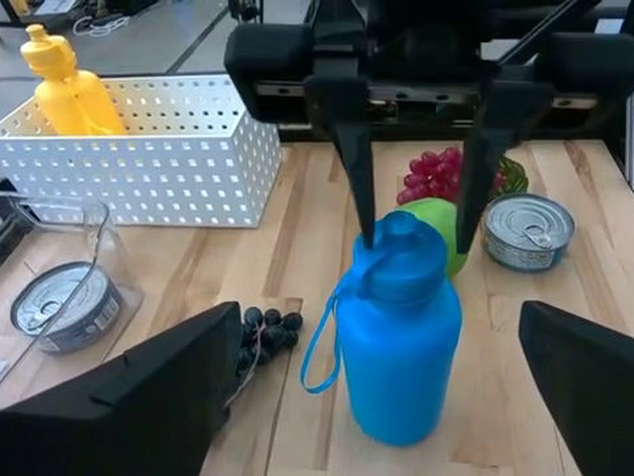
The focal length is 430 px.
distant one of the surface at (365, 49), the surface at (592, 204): The surface at (592, 204).
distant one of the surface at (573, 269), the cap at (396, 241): The surface at (573, 269).
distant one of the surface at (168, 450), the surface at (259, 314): The surface at (259, 314).
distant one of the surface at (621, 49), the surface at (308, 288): The surface at (308, 288).
